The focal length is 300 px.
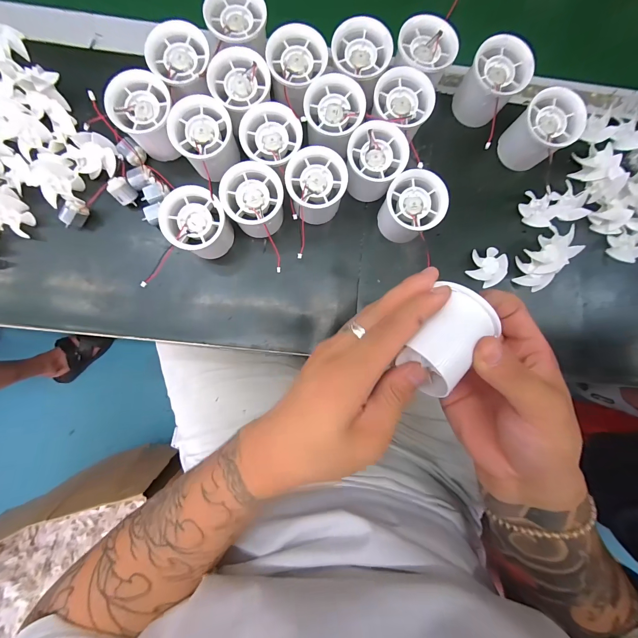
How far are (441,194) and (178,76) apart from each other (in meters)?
0.267

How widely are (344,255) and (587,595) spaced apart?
345 millimetres

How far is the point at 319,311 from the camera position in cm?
32.0

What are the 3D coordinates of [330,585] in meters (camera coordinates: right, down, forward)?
(0.008, 0.190, 0.211)

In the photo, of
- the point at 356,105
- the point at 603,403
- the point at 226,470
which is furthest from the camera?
the point at 603,403

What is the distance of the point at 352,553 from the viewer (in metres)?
0.240

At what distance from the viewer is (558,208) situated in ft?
1.058

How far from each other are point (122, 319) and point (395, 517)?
344 millimetres

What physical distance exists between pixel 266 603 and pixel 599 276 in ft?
1.451

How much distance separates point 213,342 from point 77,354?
3.114 feet

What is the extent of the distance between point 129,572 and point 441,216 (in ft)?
1.248

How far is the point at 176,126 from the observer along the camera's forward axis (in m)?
0.270

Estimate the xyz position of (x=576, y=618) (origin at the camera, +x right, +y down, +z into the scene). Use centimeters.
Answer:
(20.1, 23.4, 23.2)

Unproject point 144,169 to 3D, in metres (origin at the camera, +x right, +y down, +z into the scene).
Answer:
(-0.176, -0.151, 0.300)

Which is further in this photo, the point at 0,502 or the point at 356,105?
the point at 0,502

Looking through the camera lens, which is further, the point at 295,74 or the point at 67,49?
the point at 67,49

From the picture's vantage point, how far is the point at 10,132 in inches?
11.42

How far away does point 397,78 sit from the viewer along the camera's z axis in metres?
0.280

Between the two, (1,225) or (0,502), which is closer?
(1,225)

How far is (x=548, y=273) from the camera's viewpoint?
315 mm

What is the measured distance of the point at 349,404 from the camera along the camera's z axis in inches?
6.49

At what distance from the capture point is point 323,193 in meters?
0.279

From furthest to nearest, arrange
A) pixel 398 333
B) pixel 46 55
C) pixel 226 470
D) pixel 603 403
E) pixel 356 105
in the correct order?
1. pixel 603 403
2. pixel 46 55
3. pixel 356 105
4. pixel 226 470
5. pixel 398 333
